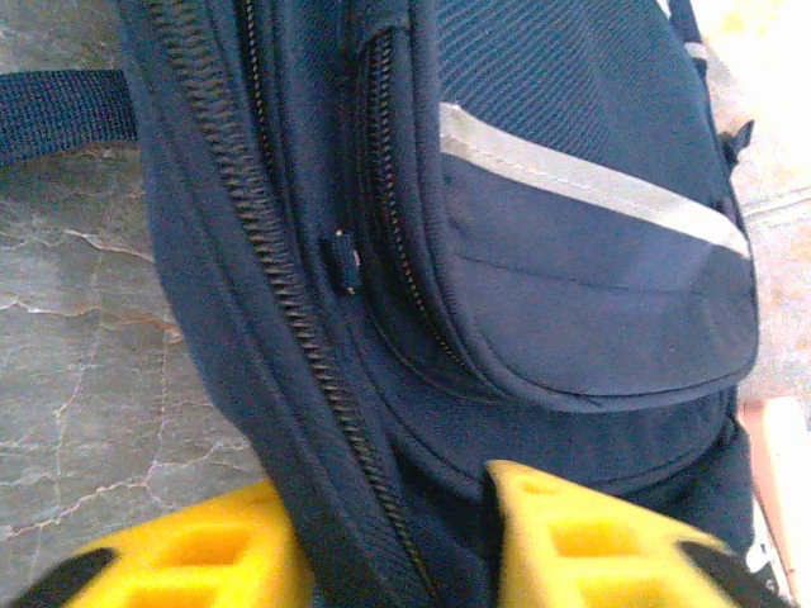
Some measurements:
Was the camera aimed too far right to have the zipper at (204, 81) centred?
yes
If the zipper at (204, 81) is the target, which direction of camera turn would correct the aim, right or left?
left
